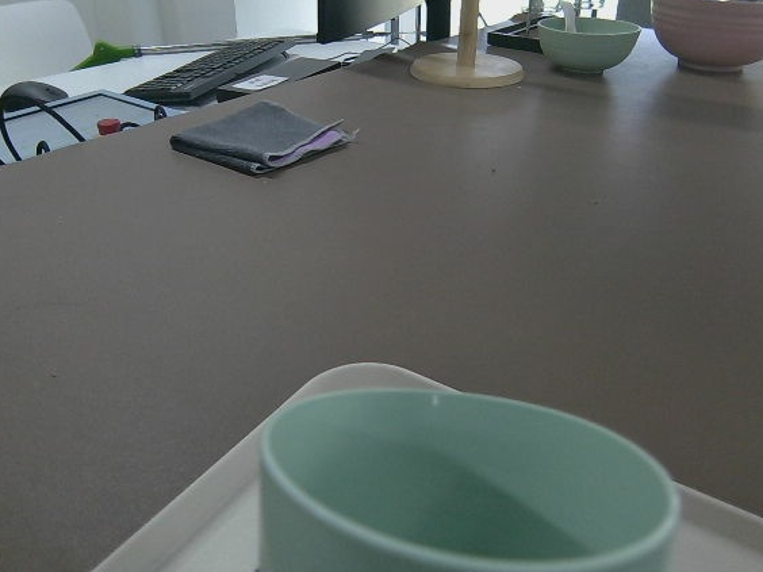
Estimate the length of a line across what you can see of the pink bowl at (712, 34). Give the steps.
Real span: about 9.5 cm
Edge pixels: (716, 71), (728, 2)
Span in the image = sqrt((728 - 716)^2 + (71 - 2)^2) = 70 px
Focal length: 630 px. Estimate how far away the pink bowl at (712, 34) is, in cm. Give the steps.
Distance from the camera = focal length * real span / span in the image = 630 * 9.5 / 70 = 85.5 cm
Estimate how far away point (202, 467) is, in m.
0.258
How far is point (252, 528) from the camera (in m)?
0.229
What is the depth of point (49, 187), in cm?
50.6
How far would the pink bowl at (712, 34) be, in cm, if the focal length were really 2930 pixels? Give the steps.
Distance from the camera = focal length * real span / span in the image = 2930 * 9.5 / 70 = 397.6 cm
